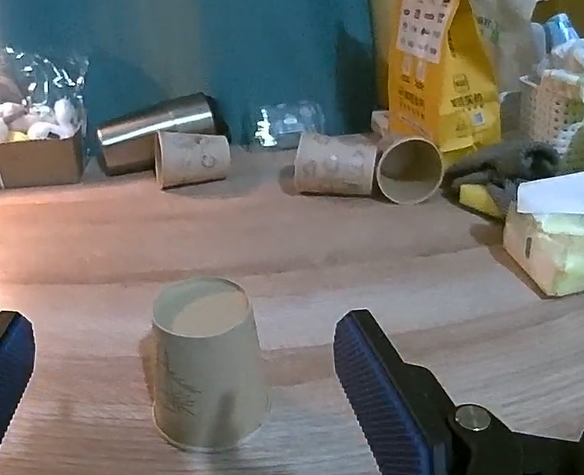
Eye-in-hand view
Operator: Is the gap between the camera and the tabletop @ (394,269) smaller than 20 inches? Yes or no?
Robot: yes
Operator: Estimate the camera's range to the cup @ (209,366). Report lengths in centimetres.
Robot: 24.1 centimetres.
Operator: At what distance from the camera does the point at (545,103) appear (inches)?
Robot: It's about 19.3 inches away.
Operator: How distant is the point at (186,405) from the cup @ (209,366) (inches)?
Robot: Around 1.2 inches.
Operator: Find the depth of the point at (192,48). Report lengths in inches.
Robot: Around 25.8 inches.
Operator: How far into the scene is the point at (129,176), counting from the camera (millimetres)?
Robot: It's roughly 615 millimetres from the lens.
